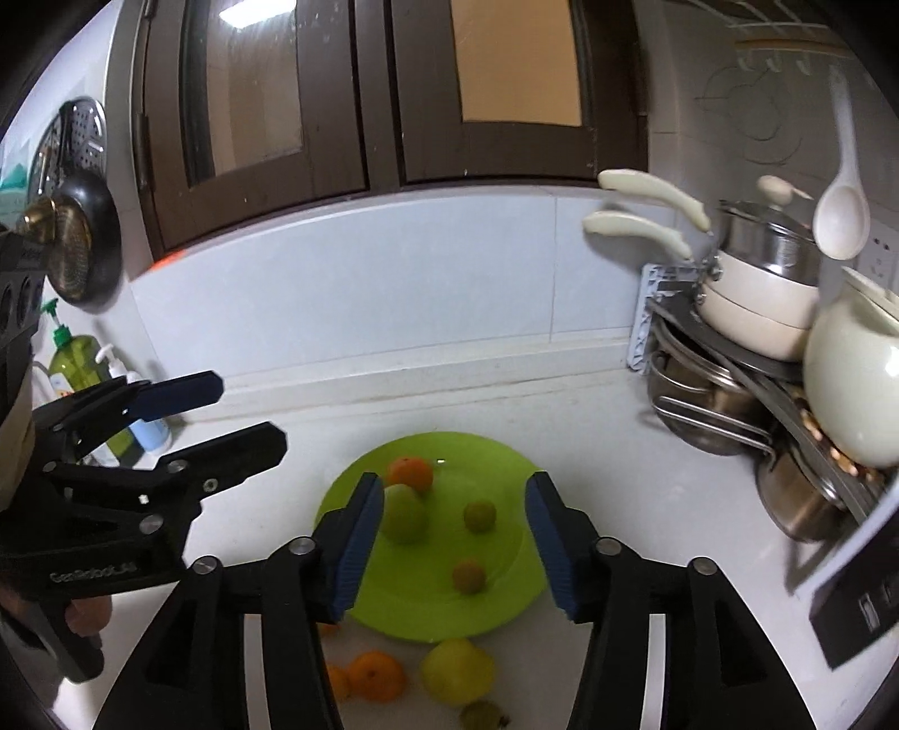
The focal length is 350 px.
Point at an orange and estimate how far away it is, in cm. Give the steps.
Location: (410, 470)
Opposite edges: (387, 468), (432, 478)
Size in the image = sqrt((432 - 387)^2 + (478 - 468)^2) = 46 px
Physical size ≈ 4.3 cm
Depth = focal length * physical size / size in the image = 350 * 4.3 / 46 = 32.7 cm
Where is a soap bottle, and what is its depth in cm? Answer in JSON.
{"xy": [160, 445], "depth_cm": 37.8}
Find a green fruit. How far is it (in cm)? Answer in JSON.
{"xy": [404, 523], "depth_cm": 26.0}
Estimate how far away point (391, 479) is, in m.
0.31
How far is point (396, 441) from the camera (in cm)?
36.5
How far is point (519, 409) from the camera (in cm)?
42.7
